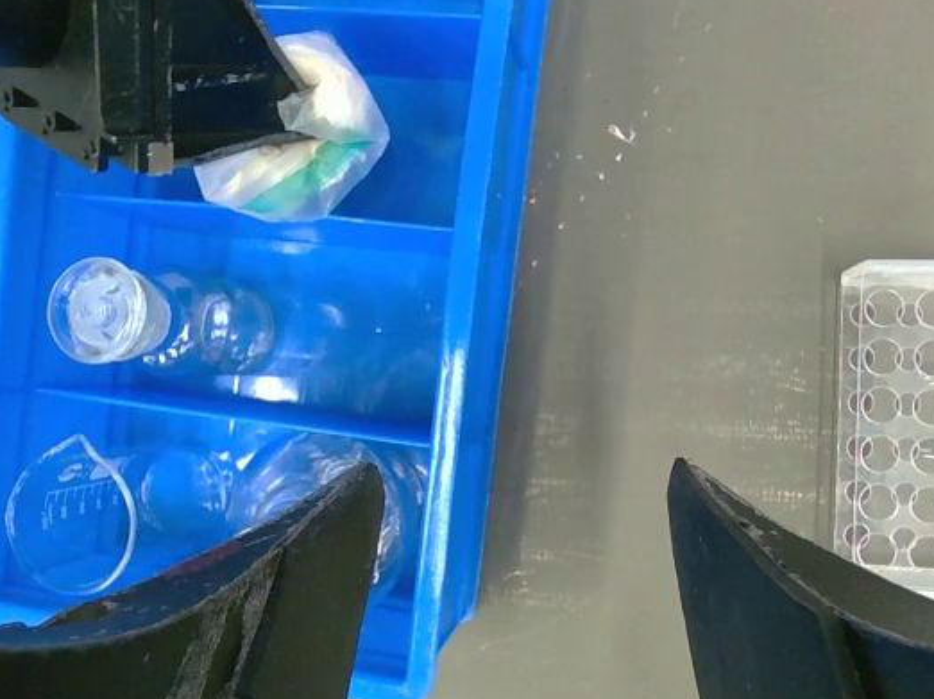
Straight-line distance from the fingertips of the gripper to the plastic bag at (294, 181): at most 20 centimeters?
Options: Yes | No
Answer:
Yes
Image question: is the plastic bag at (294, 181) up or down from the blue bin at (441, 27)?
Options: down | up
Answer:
down
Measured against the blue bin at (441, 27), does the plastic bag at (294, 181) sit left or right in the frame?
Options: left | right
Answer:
left
